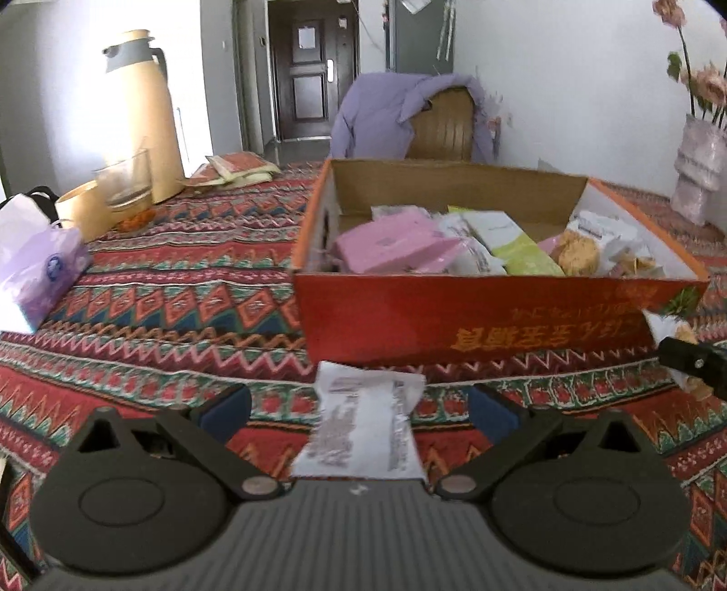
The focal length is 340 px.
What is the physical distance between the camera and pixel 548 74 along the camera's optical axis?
1103mm

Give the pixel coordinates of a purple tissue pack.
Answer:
(37, 268)

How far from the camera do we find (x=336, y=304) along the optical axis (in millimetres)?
172

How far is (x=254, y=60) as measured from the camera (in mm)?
2966

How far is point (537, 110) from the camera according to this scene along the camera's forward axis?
128.1 cm

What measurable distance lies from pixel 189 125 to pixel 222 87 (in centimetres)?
54.0

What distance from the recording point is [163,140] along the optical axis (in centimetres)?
43.3

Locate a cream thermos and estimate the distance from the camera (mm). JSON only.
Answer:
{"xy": [146, 114], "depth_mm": 388}

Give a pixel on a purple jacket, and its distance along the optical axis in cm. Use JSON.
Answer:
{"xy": [409, 114], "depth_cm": 98.7}

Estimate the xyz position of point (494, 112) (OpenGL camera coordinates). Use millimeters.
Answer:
(836, 1193, -1761)

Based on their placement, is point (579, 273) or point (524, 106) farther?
point (524, 106)

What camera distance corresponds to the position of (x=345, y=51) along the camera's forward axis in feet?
11.602

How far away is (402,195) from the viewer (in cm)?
36.6

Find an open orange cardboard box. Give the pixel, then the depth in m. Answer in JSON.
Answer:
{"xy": [477, 314], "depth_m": 0.178}

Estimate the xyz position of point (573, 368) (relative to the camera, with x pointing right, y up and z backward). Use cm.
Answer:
(14.6, -4.5, -19.8)

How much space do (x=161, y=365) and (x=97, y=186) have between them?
1.028 ft

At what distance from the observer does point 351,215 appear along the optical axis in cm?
37.7

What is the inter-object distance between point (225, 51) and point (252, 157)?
2.800 m

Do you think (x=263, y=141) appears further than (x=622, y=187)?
Yes

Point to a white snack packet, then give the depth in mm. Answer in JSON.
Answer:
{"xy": [364, 432], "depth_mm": 153}

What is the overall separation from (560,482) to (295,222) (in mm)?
362

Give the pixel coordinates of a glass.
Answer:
(125,187)

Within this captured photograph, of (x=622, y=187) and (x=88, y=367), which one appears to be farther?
(x=622, y=187)
